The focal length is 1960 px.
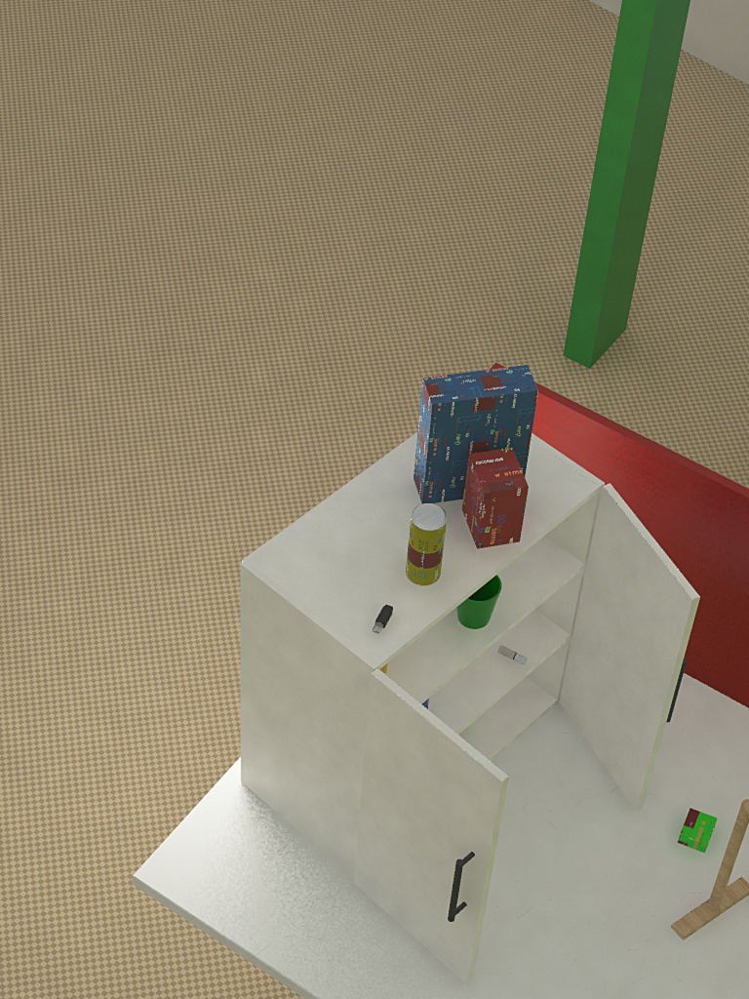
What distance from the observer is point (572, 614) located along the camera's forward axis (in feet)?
10.940

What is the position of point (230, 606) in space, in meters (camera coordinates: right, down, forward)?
(-0.329, 0.244, 4.471)

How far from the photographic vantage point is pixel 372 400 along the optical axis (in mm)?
4944

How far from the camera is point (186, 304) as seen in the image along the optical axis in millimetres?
5150

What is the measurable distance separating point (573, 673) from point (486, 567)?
528 millimetres

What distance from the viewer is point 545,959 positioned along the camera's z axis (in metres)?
3.174

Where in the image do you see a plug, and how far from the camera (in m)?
(382,619), 2.877 m

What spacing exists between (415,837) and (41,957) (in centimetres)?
118.2

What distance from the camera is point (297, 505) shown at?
4690 mm

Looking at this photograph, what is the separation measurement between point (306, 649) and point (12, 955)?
128.2 cm

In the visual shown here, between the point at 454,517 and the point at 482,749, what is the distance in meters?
0.574

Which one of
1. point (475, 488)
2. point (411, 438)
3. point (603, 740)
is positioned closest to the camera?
point (475, 488)

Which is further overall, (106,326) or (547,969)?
(106,326)

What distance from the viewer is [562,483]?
3097 millimetres

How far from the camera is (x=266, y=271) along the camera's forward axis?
5254 millimetres

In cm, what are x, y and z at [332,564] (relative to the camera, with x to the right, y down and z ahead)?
(-6.4, 9.8, 296.0)

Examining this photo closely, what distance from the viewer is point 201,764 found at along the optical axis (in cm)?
417.6

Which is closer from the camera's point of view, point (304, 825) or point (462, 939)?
point (462, 939)
